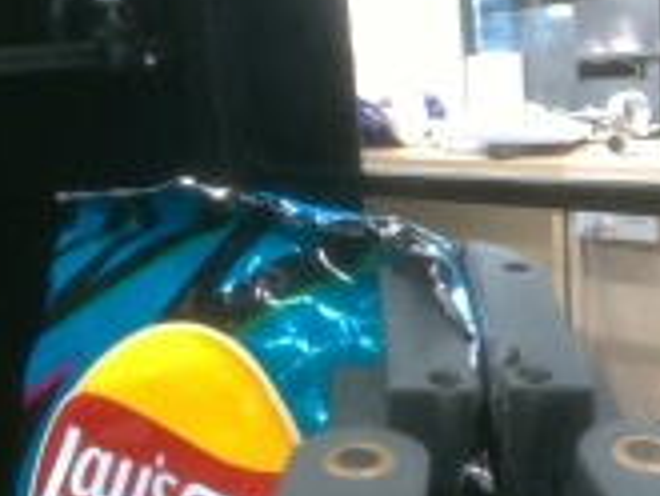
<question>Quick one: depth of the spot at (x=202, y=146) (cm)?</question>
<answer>It's about 159.5cm away.</answer>
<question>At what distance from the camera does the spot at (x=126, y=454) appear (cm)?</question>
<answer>It's roughly 15.4cm from the lens.</answer>
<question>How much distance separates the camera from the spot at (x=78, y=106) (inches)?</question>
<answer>It's 57.4in away.</answer>
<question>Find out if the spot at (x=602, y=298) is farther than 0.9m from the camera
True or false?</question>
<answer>True</answer>
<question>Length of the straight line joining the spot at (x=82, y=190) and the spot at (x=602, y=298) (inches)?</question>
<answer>I'd say 40.1in.</answer>
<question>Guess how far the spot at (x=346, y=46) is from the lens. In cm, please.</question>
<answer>It's roughly 140.1cm from the lens.</answer>
